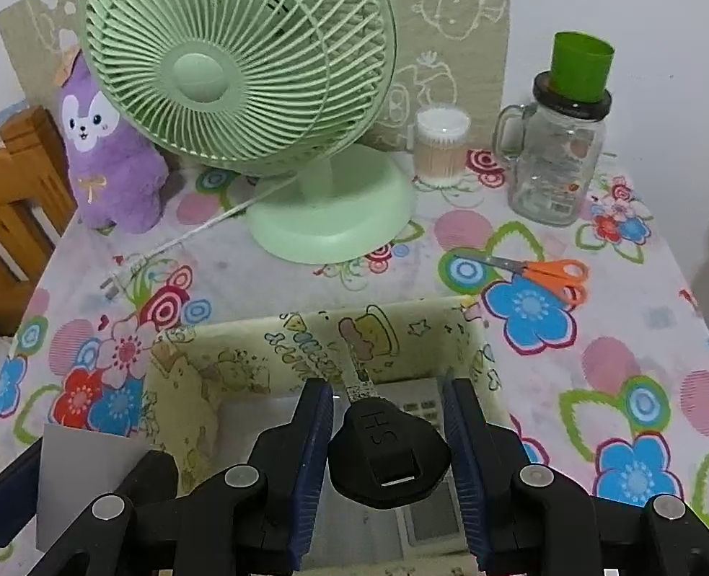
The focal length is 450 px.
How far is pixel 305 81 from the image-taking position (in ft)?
0.74

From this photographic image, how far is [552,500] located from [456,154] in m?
0.40

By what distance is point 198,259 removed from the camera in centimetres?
42.5

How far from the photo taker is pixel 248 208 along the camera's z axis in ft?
1.48

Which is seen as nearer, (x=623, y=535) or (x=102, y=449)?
(x=623, y=535)

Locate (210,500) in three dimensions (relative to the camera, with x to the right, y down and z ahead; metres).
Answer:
(-0.027, 0.039, 0.072)

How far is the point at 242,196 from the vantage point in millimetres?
479

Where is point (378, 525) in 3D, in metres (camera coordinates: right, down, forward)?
(0.013, 0.152, 0.255)

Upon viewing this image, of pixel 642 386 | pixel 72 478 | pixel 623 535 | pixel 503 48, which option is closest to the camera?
pixel 623 535

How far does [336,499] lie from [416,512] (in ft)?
0.18

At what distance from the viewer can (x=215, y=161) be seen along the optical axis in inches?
11.57

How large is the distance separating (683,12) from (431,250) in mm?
417

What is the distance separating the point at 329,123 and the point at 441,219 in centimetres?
19.5

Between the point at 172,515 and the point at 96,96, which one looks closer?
the point at 172,515

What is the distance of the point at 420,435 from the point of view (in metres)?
0.11

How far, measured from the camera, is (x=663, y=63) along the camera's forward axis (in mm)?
387

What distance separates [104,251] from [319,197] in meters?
0.26

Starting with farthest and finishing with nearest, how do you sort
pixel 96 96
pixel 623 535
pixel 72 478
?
pixel 96 96 > pixel 72 478 > pixel 623 535

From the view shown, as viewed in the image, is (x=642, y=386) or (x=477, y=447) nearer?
(x=477, y=447)

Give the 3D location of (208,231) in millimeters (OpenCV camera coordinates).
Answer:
(-155, -59, 450)

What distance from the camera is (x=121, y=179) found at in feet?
1.35

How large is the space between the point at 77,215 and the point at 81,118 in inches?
6.53

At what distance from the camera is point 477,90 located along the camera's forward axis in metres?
0.45
